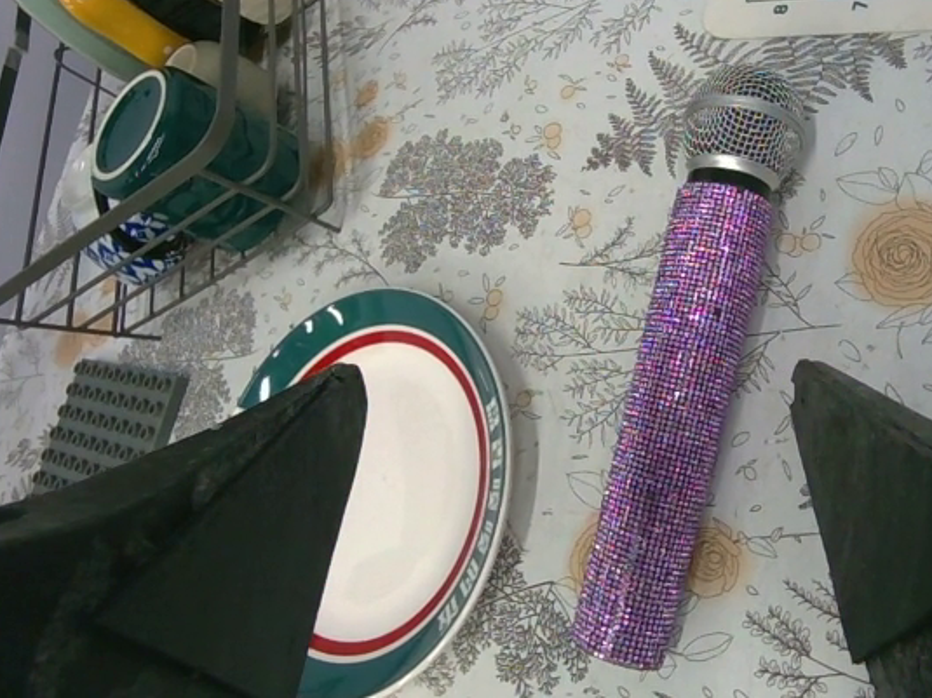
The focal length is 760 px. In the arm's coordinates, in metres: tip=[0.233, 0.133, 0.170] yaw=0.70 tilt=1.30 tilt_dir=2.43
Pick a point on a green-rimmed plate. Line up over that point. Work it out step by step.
Green-rimmed plate: at (427, 505)
Where the gripper would land: (801, 483)
Offset right in the picture ≈ -0.179 m
Offset up in the picture ≈ 0.000 m
Picture right, in the arm's axes = (cos(yaw), sin(yaw)) = (cos(0.70), sin(0.70)) = (0.765, 0.644)
Picture up, in the arm's axes = (-sin(yaw), cos(yaw)) = (-0.644, 0.765)
Move = offset right * picture right + offset up * picture up = -0.179 * (0.765, 0.644) + 0.000 * (-0.644, 0.765) = (-0.137, -0.115) m
Goal = tip + move = (0.233, 0.133) + (-0.137, -0.115) = (0.096, 0.018) m
Distance to move = sqrt((-0.137)^2 + (-0.115)^2) = 0.179 m
Already lined up (within 0.02 m)? 0.179 >= 0.02, so no
